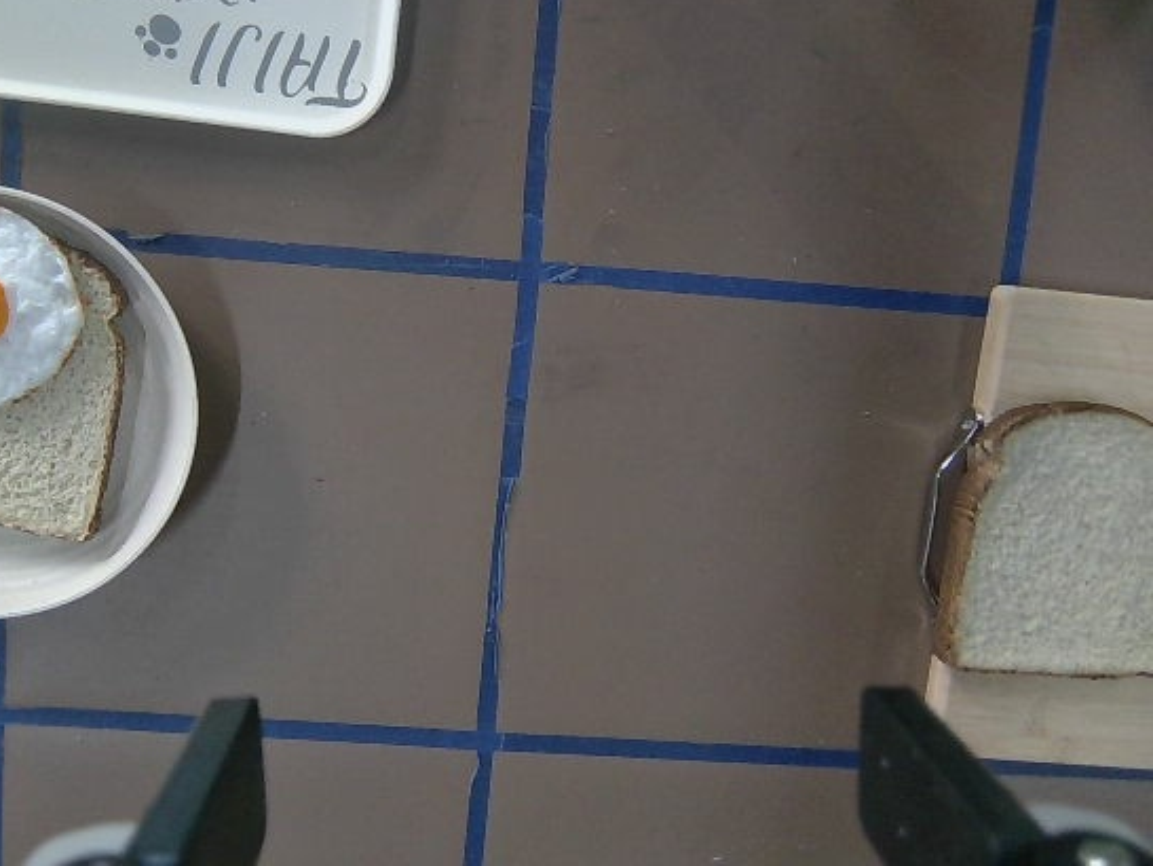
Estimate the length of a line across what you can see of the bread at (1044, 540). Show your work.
True size ≈ 13.2 cm
Edges: (1044, 404), (1044, 672)
Apparent size = 672 - 404 = 268 px
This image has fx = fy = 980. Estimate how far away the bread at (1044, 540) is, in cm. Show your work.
Depth = focal length × true size / apparent size = 980 × 13.2 / 268 = 48.3 cm
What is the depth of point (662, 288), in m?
0.475
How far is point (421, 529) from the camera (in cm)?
48.4
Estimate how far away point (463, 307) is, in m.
0.472
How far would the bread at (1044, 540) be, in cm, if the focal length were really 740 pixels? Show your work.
Depth = focal length × true size / apparent size = 740 × 13.2 / 268 = 36.4 cm
